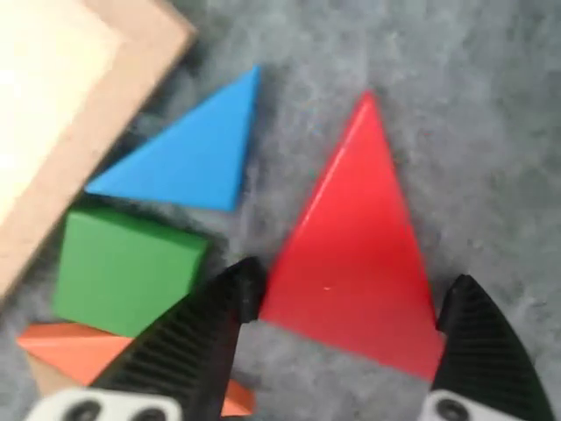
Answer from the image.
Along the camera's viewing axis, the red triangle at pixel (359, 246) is 4.1 in out.
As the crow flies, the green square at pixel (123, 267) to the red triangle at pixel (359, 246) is 2.5 in.
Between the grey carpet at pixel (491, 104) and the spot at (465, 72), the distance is 0.4 in.
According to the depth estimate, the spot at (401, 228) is 4.0 in from the camera.
